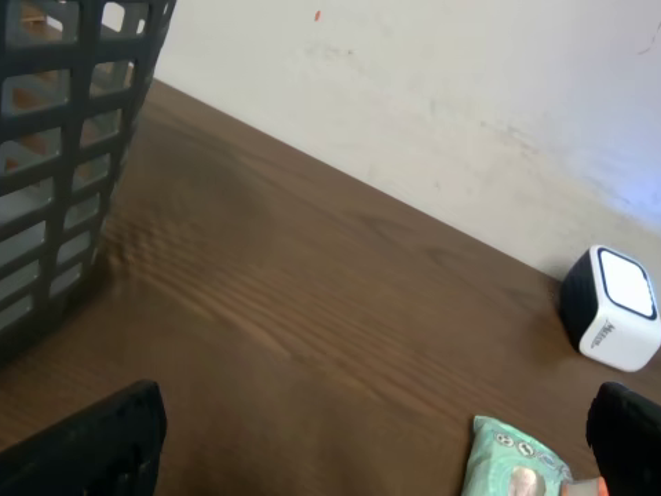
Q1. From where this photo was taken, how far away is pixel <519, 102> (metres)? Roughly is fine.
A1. About 0.52 m from the camera.

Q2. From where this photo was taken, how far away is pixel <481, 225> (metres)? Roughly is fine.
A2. About 0.60 m from the camera.

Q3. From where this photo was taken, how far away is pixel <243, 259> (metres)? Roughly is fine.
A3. About 0.39 m from the camera.

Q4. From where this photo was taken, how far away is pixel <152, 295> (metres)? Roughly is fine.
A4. About 0.32 m from the camera.

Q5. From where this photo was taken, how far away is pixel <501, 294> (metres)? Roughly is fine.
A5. About 0.51 m from the camera.

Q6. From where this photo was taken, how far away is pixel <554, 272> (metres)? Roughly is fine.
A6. About 0.60 m from the camera.

